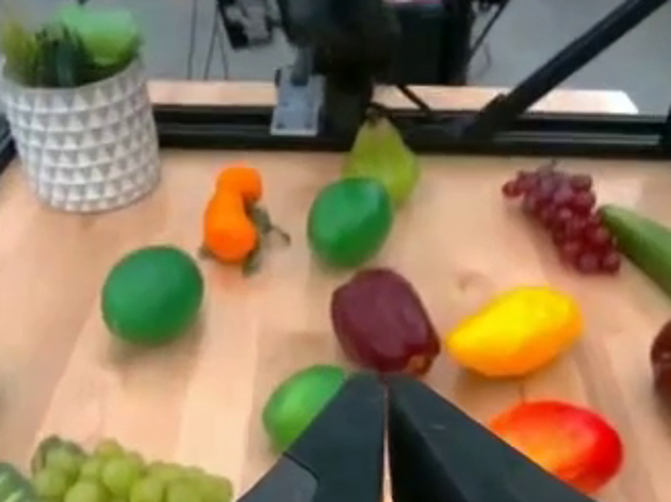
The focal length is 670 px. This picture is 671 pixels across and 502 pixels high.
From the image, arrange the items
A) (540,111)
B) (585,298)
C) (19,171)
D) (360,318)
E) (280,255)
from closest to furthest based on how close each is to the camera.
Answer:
(360,318) < (585,298) < (280,255) < (19,171) < (540,111)

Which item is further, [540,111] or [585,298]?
[540,111]

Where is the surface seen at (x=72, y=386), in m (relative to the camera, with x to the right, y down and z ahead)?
(-0.187, 0.096, 0.462)

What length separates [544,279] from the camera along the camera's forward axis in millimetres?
567

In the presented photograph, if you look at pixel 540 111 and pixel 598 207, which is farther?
pixel 540 111

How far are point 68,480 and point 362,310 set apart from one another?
213 millimetres

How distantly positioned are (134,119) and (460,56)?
1.368 meters

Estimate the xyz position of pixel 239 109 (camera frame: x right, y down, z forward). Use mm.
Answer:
(-111, -161, 774)

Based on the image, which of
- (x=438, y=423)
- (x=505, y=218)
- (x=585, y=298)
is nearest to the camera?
(x=438, y=423)

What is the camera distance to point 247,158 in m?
0.724

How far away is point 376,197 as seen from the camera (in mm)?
558

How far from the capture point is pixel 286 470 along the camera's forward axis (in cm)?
7.1

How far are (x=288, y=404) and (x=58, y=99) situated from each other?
1.126 feet

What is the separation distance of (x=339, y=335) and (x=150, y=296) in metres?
0.136

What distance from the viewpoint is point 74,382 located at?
465 mm

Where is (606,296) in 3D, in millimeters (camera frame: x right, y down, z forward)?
(223, 38, 551)

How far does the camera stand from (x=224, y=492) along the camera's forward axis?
35.9 cm

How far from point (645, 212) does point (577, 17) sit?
3.462 meters

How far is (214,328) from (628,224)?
0.365 meters

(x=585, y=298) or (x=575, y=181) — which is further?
(x=575, y=181)

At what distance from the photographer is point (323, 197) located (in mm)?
560

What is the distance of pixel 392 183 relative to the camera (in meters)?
0.615

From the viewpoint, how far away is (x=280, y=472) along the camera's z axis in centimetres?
7.0
